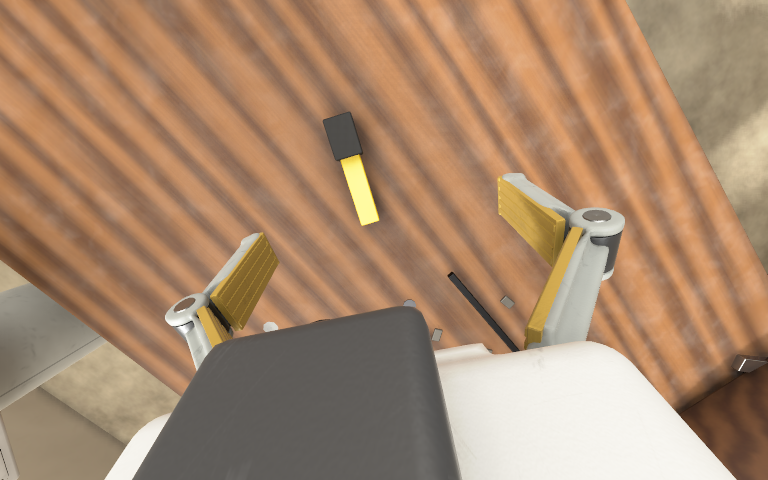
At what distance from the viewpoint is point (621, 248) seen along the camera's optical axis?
1.401 feet

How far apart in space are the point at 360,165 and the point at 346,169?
0.019 m

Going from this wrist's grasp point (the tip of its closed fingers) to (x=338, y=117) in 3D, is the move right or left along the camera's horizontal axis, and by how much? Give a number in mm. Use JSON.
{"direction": "left", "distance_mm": 52}

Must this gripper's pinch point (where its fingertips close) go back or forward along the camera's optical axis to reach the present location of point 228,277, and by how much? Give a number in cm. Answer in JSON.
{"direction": "back", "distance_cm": 3.8}

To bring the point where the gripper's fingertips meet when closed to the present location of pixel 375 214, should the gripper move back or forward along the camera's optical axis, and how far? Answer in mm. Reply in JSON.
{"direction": "forward", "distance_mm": 200}

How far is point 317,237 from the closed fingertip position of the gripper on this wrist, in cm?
24.9

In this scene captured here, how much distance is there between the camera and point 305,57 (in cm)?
34.7

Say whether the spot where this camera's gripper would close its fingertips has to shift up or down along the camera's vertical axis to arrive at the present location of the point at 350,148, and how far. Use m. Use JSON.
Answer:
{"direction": "up", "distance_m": 0.102}

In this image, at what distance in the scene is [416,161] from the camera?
0.383 metres

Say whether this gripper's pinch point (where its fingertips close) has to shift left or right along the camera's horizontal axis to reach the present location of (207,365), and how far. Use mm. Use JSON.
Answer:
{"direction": "left", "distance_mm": 21}

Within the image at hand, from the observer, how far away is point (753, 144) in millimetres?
1114

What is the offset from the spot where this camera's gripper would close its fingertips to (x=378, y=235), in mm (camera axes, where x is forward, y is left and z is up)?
(233, 6, -5)

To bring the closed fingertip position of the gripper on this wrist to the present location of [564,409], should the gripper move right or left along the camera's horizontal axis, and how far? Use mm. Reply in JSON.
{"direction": "right", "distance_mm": 29}

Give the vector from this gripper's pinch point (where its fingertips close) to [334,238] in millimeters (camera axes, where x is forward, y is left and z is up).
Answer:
(232, 70, -9)

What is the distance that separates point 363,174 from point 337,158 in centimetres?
3.8

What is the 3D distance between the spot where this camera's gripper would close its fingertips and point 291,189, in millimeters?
254

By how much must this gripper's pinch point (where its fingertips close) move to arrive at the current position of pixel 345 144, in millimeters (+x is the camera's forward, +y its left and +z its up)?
(167, 45, 106)

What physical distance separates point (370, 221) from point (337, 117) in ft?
0.442

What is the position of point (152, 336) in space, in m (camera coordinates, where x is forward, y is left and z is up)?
(0.430, 0.360, -0.150)

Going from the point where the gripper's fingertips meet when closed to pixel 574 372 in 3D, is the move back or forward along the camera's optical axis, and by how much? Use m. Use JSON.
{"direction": "back", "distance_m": 0.128}
